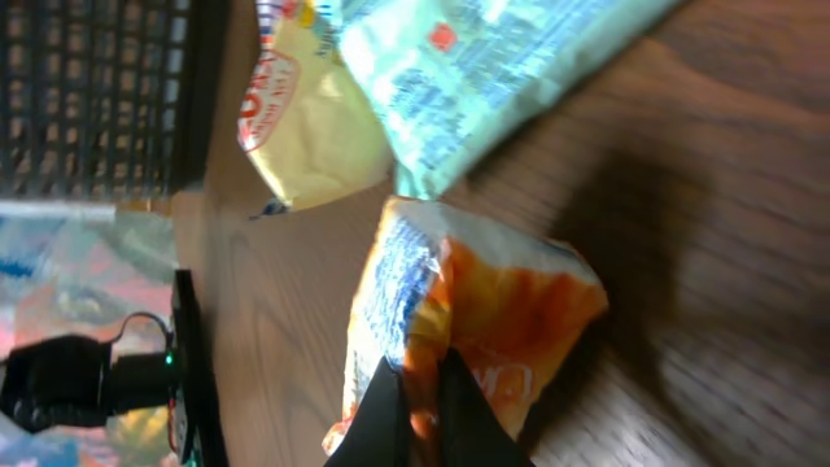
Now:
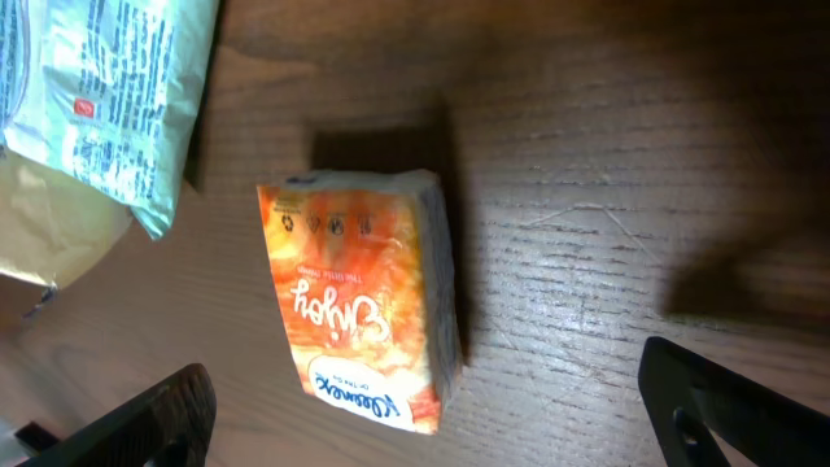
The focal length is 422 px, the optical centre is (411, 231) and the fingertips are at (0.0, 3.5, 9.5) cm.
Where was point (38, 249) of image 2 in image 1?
[296, 159]
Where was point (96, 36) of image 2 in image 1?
out of view
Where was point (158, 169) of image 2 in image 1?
[465, 145]
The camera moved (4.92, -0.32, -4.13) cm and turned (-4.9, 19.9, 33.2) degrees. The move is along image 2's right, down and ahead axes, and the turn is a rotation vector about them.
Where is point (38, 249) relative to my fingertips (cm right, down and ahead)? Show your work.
In image 1: (296, 159)
Lens distortion: too large to triangulate
Depth by eye ≈ 15.0 cm
Right of the camera = (x - centre x) × depth / focal length = (38 - 411) × 15.0 / 422 = -13.3 cm
Down from the camera = (y - centre y) × depth / focal length = (249 - 231) × 15.0 / 422 = 0.6 cm
From the fingertips = (right, down, depth) - fingertips = (-13.3, 0.6, 15.0) - (0.0, 3.5, 9.5) = (-13.3, -2.9, 5.5) cm
Would closing now pinch that exact spot? no
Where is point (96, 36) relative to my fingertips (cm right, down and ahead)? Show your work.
In image 1: out of view, so can't triangulate
Depth by eye ≈ 12.2 cm
Right of the camera = (x - centre x) × depth / focal length = (96 - 411) × 12.2 / 422 = -9.1 cm
Down from the camera = (y - centre y) × depth / focal length = (36 - 231) × 12.2 / 422 = -5.6 cm
From the fingertips = (right, down, depth) - fingertips = (-9.1, -5.6, 12.2) - (0.0, 3.5, 9.5) = (-9.1, -9.1, 2.7) cm
Would closing now pinch that exact spot? no
